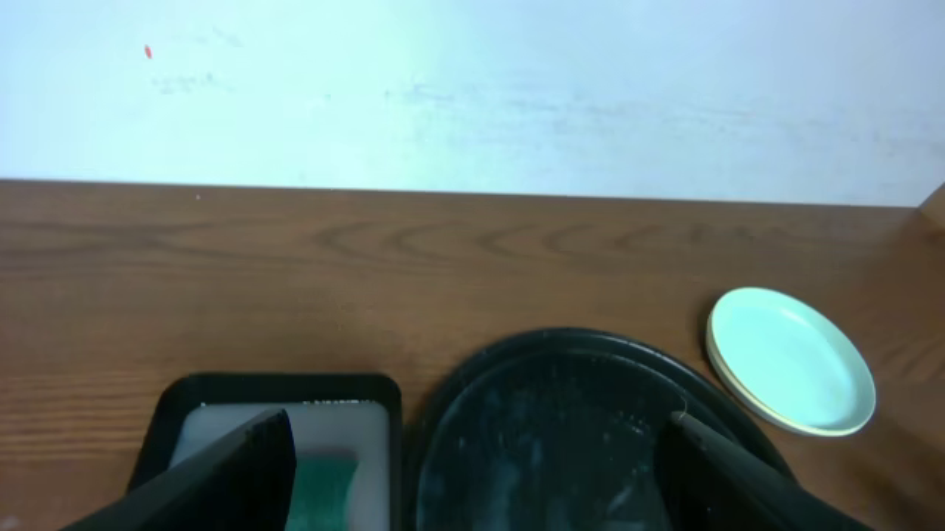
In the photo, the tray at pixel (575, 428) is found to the right of the gripper.
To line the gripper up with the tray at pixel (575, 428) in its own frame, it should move 93 mm to the right and 262 mm down.
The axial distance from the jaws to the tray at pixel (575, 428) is 265 mm.
